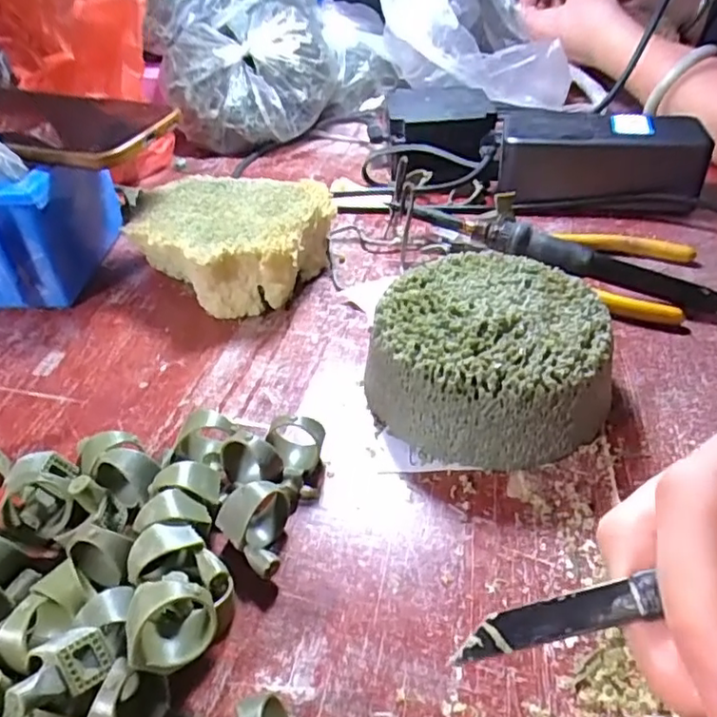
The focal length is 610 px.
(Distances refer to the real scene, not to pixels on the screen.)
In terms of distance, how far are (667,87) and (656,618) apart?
47.6 cm

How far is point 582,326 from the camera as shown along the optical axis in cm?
26.1

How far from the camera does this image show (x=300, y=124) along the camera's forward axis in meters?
0.516

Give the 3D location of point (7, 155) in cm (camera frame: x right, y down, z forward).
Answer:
(-17.7, -10.2, 30.9)

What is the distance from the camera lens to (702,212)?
0.404 meters

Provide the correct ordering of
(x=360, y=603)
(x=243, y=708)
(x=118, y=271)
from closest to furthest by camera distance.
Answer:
(x=243, y=708), (x=360, y=603), (x=118, y=271)

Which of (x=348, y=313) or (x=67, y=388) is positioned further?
(x=348, y=313)

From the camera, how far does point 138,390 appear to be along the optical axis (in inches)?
12.01

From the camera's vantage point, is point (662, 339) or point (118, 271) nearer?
point (662, 339)

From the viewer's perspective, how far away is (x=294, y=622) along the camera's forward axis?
210 mm

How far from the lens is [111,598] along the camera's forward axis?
0.198 m

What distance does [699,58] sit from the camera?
1.542 ft

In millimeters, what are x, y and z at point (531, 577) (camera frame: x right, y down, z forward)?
(61, 78, 218)

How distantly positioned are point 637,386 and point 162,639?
230mm

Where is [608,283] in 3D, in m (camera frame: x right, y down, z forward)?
(0.136, -0.041, 0.335)

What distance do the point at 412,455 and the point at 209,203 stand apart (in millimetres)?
201

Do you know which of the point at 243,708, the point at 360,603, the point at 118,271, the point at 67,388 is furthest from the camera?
the point at 118,271

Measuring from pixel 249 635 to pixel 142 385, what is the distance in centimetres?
14.7

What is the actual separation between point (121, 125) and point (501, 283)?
1.072ft

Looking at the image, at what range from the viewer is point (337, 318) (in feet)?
1.130

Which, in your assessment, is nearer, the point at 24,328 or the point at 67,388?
the point at 67,388

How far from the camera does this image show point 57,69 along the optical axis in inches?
18.04

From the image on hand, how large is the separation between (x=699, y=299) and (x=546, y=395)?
0.476ft
